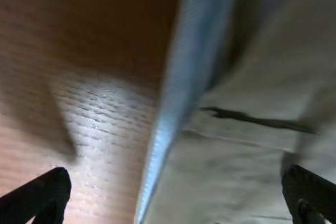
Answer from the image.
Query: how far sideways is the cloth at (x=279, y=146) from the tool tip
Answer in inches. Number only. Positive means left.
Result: -2.0
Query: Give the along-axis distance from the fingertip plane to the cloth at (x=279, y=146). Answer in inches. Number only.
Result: 0.7
